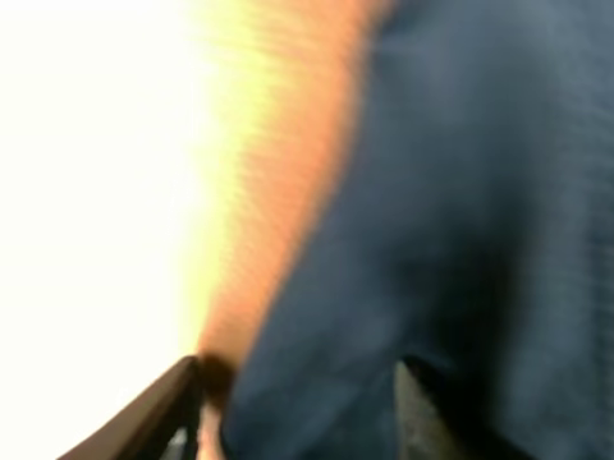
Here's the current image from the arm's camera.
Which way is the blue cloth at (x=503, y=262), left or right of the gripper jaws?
right
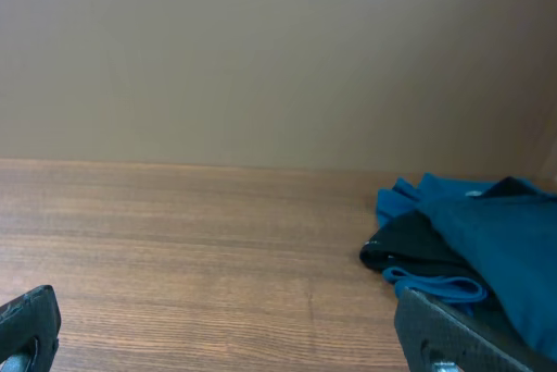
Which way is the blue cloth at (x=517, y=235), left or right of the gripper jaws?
right
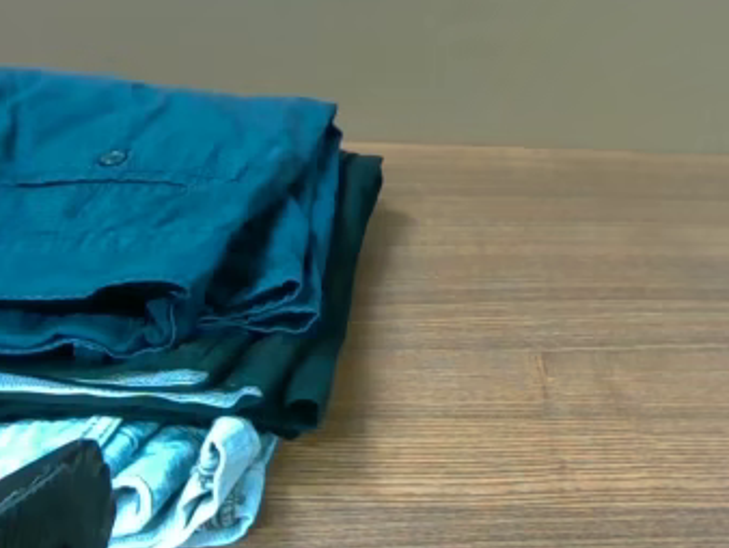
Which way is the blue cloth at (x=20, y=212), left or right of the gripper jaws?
left
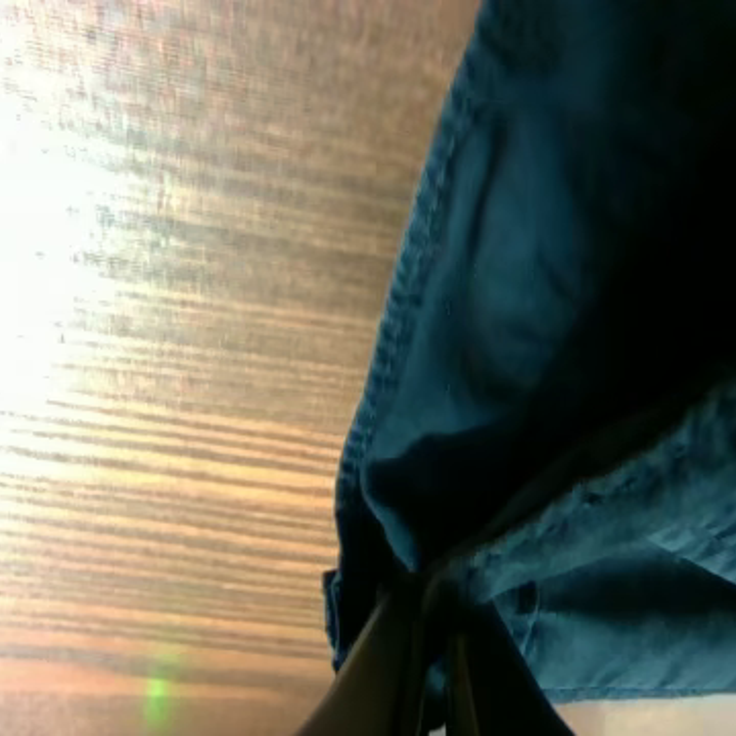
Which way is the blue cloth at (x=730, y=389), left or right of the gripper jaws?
right
